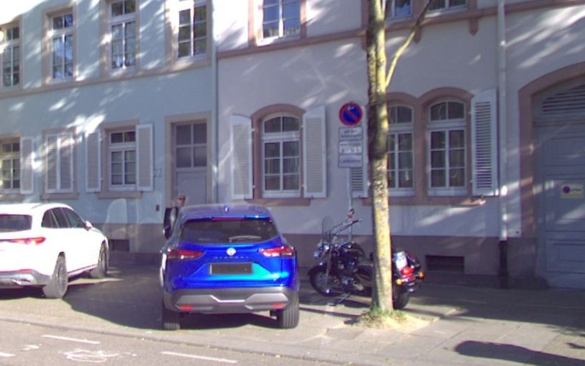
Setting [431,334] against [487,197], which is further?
[487,197]

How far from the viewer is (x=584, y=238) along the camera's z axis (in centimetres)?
1375

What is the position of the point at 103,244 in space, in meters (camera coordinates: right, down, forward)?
(-4.01, 1.27, 15.36)

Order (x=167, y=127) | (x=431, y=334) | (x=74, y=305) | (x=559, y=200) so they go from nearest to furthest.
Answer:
(x=431, y=334) → (x=74, y=305) → (x=559, y=200) → (x=167, y=127)

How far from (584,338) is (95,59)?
526 inches

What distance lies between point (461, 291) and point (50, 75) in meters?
12.0

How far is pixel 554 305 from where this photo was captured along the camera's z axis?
12.4 m

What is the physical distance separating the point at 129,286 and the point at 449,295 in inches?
245

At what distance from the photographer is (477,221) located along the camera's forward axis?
14.3 metres

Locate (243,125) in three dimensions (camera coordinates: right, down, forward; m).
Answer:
(-1.11, -1.24, 16.57)

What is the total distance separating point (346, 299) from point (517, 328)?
8.28 ft

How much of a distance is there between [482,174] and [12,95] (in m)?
13.2

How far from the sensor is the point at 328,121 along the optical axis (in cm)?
1567

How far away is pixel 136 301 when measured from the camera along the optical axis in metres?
13.0

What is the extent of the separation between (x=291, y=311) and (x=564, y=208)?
21.7ft

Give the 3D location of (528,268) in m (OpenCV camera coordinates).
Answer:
(3.92, 1.43, 13.84)

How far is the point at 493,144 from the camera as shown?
46.3ft

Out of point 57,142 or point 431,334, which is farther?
point 57,142

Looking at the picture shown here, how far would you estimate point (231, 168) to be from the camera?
16.7 meters

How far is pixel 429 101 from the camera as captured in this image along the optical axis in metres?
14.7

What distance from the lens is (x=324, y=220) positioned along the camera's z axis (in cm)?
1567

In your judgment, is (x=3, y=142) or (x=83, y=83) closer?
(x=83, y=83)

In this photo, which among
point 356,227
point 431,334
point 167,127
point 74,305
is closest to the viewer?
point 431,334
